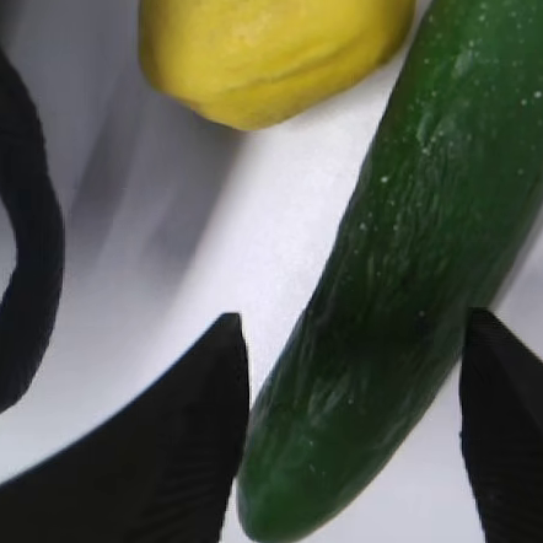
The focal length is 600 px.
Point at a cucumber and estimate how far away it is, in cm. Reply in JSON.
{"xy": [473, 136], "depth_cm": 12.6}
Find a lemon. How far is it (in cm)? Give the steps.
Position in the image: (252, 38)
Opposite edges: (139, 41), (402, 41)
Span in the image = 402 - 139 = 263 px
True span ≈ 6.1 cm
Depth = focal length × true span / span in the image = 600 × 6.1 / 263 = 13.9 cm
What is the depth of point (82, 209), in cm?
19.7
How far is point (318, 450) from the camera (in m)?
0.150
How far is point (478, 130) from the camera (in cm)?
12.6
